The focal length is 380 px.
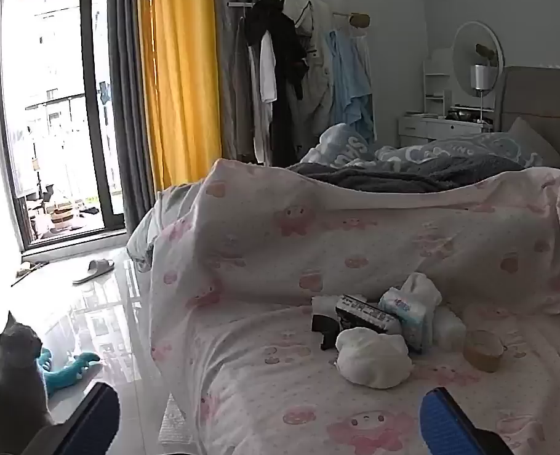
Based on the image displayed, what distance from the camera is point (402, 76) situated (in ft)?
8.439

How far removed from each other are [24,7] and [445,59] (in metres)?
2.994

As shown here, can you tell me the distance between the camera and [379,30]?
2.411 meters

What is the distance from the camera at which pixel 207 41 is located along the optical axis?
193.7 centimetres

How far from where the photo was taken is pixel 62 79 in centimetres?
228.8

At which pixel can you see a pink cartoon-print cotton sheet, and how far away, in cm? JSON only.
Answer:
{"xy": [394, 427], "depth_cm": 26.6}

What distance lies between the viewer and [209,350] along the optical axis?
1.439 ft

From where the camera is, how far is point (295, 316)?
45.6 centimetres

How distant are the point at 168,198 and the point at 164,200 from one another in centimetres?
2.3

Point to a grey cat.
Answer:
(13, 398)

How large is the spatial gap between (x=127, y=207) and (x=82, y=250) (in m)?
0.469

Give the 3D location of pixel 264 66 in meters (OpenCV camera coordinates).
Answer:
(-0.075, -0.848, 1.858)

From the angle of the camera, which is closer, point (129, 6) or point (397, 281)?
point (397, 281)

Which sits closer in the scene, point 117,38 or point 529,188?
point 529,188

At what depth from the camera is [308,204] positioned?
1.780ft

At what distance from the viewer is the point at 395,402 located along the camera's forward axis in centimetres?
29.5

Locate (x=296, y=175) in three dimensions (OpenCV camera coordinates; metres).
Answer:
(0.024, -0.074, 0.538)

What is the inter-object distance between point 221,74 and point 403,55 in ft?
4.597

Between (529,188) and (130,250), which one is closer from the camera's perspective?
(529,188)
